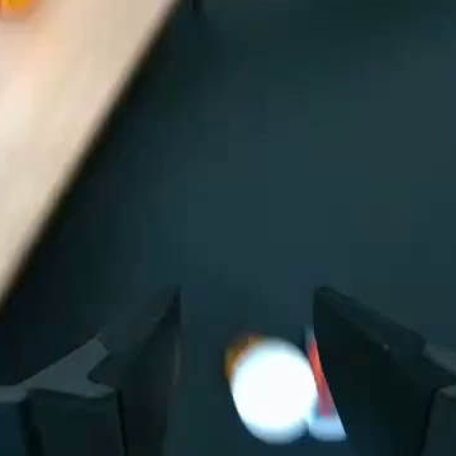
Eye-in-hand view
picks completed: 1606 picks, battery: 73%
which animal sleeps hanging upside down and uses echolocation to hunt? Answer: Bats do, many of them roost upside down and hunt by echolocation.
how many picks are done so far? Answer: 1606 picks
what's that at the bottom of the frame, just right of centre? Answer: A blurry item with a bright white round end, with some orange-brown and red showing behind it.
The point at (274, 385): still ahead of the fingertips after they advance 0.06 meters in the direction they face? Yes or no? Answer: Yes.
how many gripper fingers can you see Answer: two
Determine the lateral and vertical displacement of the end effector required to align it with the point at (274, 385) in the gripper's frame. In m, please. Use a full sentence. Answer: In the wrist camera view, aligning the jaws with the point at (274, 385) takes a move of 0.023 meters to the right and 0.095 meters down.
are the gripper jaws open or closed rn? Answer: open
